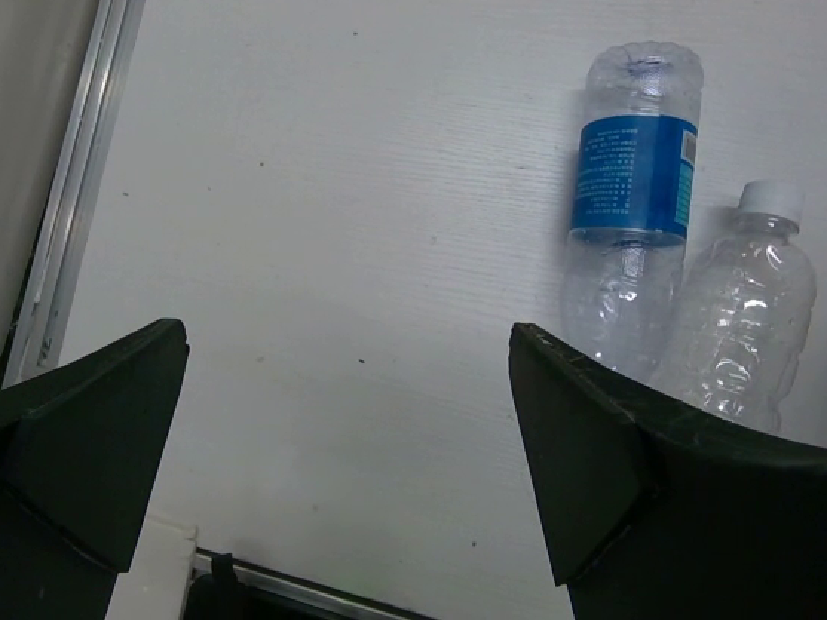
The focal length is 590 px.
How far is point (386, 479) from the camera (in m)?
0.380
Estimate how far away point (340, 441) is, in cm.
38.8
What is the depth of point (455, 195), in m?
0.391
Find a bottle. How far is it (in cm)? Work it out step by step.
Location: (645, 86)
Endpoints: (575, 202), (688, 216)
Size in the image = √((688 − 575)² + (216 − 202)²) = 114 px
Actual size ≈ 5.9 cm
Distance = focal length × actual size ÷ size in the image = 590 × 5.9 ÷ 114 = 30.5 cm
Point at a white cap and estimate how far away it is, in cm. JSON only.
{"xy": [772, 198], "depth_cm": 31.5}
